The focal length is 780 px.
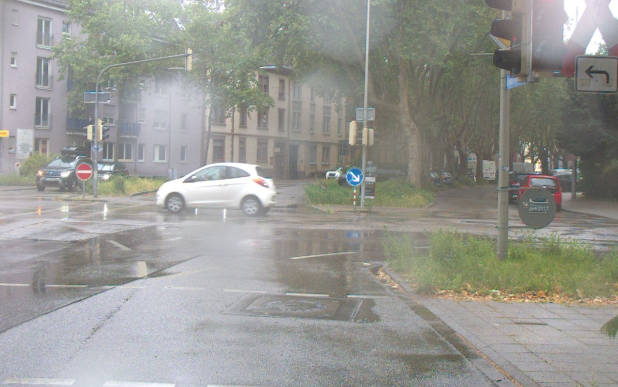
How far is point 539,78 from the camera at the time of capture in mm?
7143

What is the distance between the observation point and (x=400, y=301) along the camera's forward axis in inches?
348

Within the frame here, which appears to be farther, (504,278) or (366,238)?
(366,238)

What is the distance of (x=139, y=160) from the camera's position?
6475 cm

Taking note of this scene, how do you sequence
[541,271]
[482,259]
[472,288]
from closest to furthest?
[472,288] < [541,271] < [482,259]

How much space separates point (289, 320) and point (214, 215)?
15155 millimetres

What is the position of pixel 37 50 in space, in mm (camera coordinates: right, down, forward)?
(-19242, -9664, 54168)

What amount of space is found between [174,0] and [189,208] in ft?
121

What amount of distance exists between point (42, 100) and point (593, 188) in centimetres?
3716

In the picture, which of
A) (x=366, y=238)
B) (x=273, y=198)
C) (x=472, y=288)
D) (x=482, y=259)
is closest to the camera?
(x=472, y=288)

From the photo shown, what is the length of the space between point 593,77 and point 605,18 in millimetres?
528

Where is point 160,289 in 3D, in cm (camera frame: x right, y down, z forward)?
(-170, 105, 894)

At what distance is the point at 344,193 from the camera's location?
108ft

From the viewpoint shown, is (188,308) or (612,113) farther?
(612,113)

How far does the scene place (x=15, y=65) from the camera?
173ft

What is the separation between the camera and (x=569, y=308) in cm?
874

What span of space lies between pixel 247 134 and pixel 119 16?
29.2 m

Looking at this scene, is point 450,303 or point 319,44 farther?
point 319,44

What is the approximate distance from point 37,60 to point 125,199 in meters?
26.6

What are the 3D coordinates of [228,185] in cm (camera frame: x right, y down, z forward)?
(-236, -23, 2267)

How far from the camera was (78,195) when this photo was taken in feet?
96.2

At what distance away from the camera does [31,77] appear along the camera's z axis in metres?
53.7

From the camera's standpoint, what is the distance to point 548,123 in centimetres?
726
